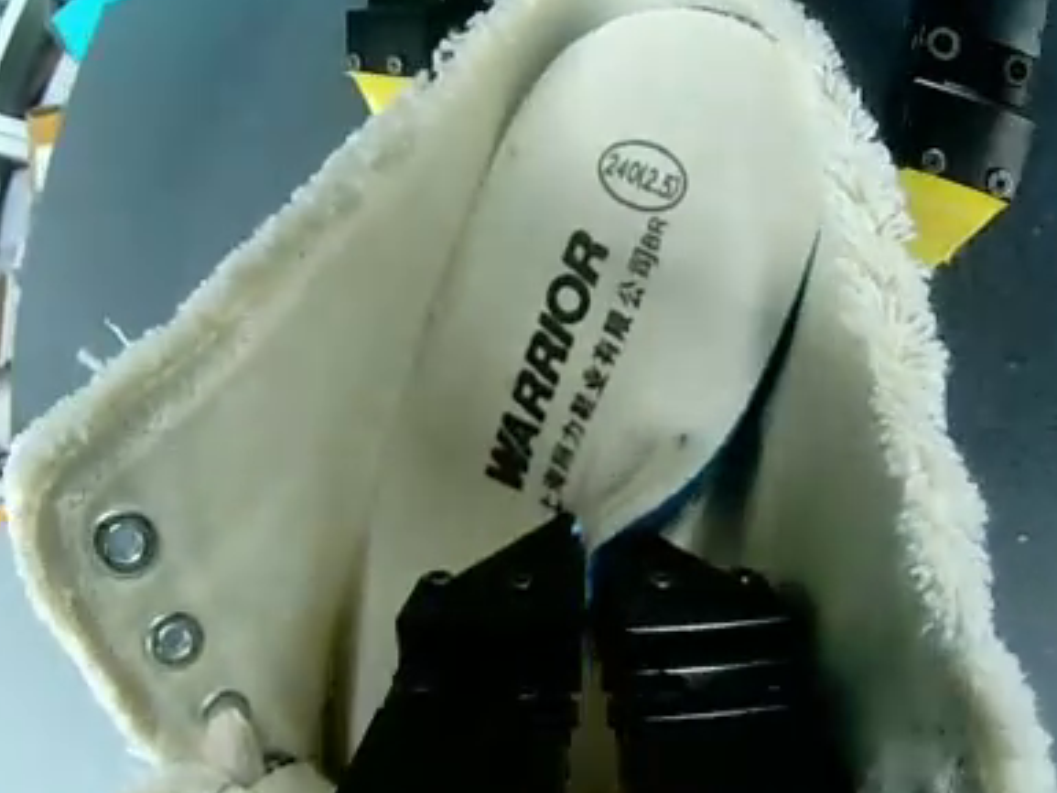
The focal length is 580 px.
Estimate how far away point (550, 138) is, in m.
0.108
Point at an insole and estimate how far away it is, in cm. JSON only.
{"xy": [610, 314], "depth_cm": 10.6}
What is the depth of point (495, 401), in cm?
11.1
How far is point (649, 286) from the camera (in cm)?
10.3
